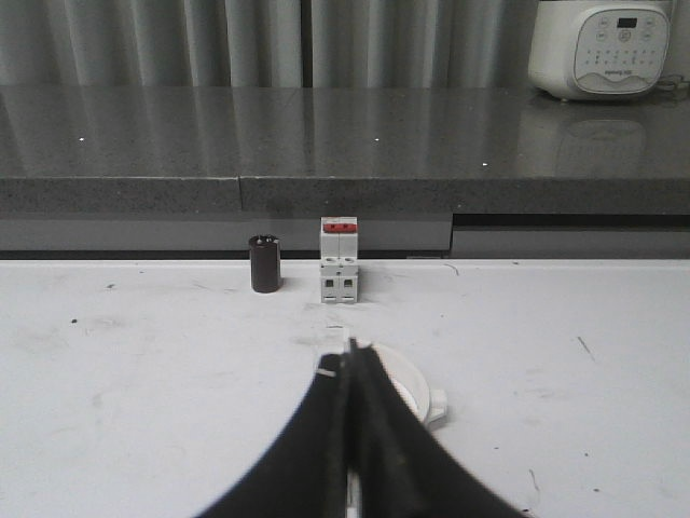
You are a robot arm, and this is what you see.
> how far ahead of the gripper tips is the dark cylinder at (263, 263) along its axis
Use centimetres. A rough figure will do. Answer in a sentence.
Looking down the gripper's axis, the fingertips are behind the dark cylinder at (263, 263) by 38 cm.
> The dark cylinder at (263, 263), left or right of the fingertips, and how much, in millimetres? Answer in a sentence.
Lining my fingers up with the dark cylinder at (263, 263) takes a sideways move of 82 mm left.
